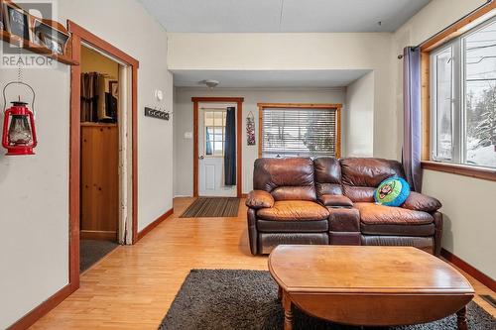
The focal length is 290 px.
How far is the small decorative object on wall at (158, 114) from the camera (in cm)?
392.5
